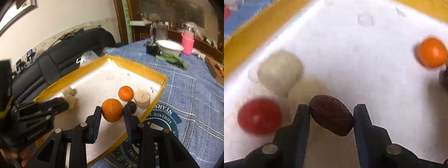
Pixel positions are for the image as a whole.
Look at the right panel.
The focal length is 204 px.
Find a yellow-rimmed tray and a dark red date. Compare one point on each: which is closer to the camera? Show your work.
Yellow-rimmed tray: pixel (429, 2), depth ≈ 25.8 cm
Dark red date: pixel (333, 119), depth ≈ 11.0 cm
Compare the depths: 11.0 < 25.8
Closer: dark red date
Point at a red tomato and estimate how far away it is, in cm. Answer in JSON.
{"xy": [260, 115], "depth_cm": 12.9}
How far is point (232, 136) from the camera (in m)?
0.138
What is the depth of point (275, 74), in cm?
15.1
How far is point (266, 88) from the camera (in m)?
0.163
